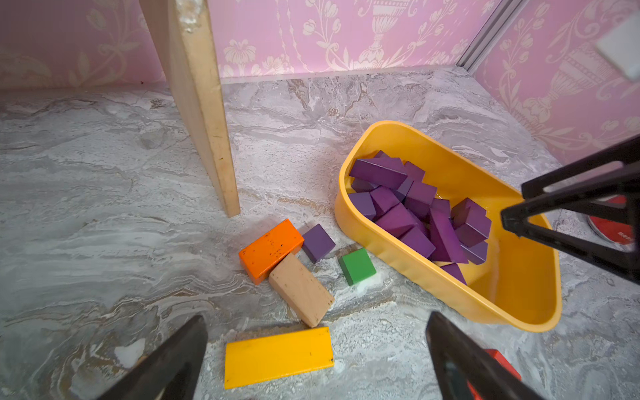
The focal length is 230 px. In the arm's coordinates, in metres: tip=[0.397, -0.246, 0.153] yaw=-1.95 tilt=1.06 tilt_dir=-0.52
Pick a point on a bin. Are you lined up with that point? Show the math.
Bin: at (520, 294)
Spot straight below the gripper: (285, 338)
Offset right in the picture: about 0.252 m
Offset up in the picture: about 0.037 m
Picture right, in the arm's axes = (cos(yaw), sin(yaw)) = (cos(-1.95), sin(-1.95)) = (-0.370, -0.929)
Picture up, in the arm's axes = (-sin(yaw), cos(yaw)) = (0.929, -0.370)
Move = offset right * picture right + offset up * picture up = 0.252 * (-0.370, -0.929) + 0.037 * (0.929, -0.370) = (-0.059, -0.248) m
Goal = tip + move = (0.397, -0.246) + (-0.059, -0.248) = (0.338, -0.494) m
Distance to move = sqrt((-0.059)^2 + (-0.248)^2) = 0.255 m
Lined up (within 0.02 m)? 0.255 >= 0.02, so no
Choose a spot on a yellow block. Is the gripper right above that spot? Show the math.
Yellow block: at (279, 356)
Spot straight below the gripper: (285, 338)
Offset right in the picture: about -0.005 m
Offset up in the picture: about -0.013 m
Picture right, in the arm's axes = (cos(yaw), sin(yaw)) = (cos(-1.95), sin(-1.95)) = (-0.370, -0.929)
Picture up, in the arm's axes = (-sin(yaw), cos(yaw)) = (0.929, -0.370)
Move = offset right * picture right + offset up * picture up = -0.005 * (-0.370, -0.929) + (-0.013) * (0.929, -0.370) = (-0.010, 0.009) m
Goal = tip + move = (0.397, -0.246) + (-0.010, 0.009) = (0.387, -0.237) m
Distance to move = sqrt((-0.010)^2 + 0.009^2) = 0.013 m
Lined up (within 0.02 m)? 0.013 < 0.02, so yes
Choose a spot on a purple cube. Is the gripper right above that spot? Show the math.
Purple cube: at (318, 243)
Spot straight below the gripper: (285, 338)
Offset right in the picture: about 0.030 m
Offset up in the picture: about 0.084 m
Picture right, in the arm's axes = (cos(yaw), sin(yaw)) = (cos(-1.95), sin(-1.95)) = (-0.370, -0.929)
Picture up, in the arm's axes = (-sin(yaw), cos(yaw)) = (0.929, -0.370)
Move = offset right * picture right + offset up * picture up = 0.030 * (-0.370, -0.929) + 0.084 * (0.929, -0.370) = (0.067, -0.059) m
Goal = tip + move = (0.397, -0.246) + (0.067, -0.059) = (0.464, -0.305) m
Distance to move = sqrt(0.067^2 + (-0.059)^2) = 0.089 m
Lined up (within 0.02 m)? 0.089 >= 0.02, so no
